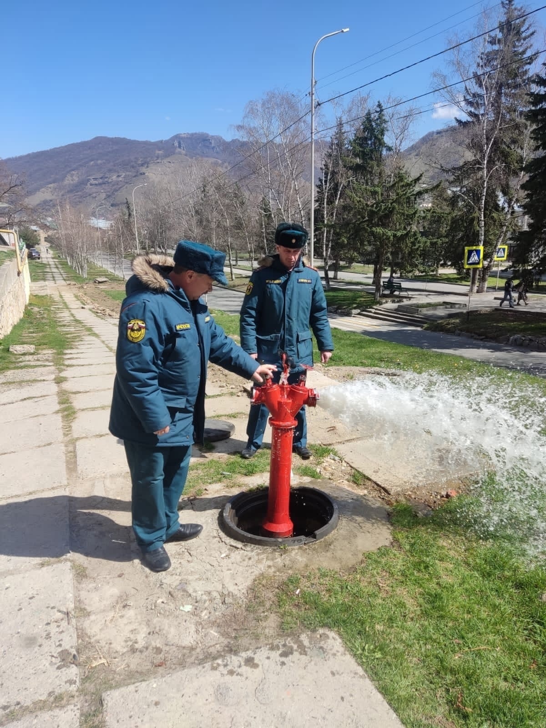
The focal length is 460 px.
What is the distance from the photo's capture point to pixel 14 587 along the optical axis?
2344 mm

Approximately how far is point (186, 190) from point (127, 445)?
184 ft

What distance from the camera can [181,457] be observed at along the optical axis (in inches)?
101

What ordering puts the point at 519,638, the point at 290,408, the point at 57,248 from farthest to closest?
the point at 57,248, the point at 290,408, the point at 519,638

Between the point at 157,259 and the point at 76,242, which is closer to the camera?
the point at 157,259

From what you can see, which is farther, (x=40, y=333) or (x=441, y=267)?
(x=441, y=267)

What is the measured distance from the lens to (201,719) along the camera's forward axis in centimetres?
169

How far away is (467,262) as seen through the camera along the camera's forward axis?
15.7 m

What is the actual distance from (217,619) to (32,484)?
2.03 metres

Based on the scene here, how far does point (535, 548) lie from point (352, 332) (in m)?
12.0

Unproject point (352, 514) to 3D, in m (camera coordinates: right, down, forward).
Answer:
(0.52, 1.00, 3.03)

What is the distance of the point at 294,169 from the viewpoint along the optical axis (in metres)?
25.8

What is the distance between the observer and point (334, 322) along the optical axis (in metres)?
19.5

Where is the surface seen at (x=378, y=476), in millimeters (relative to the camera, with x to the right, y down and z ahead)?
(832, 890, 3627)

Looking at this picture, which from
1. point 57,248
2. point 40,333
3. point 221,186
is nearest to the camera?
point 40,333

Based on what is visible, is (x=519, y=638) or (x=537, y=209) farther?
(x=537, y=209)

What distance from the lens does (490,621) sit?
2.11 metres

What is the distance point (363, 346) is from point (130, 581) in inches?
345

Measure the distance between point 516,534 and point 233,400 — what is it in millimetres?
3493

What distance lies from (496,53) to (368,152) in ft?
33.9

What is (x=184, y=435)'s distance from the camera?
2.45 metres

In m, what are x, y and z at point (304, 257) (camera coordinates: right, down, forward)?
(0.26, -0.88, 3.81)

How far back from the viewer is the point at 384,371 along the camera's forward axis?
24.4ft
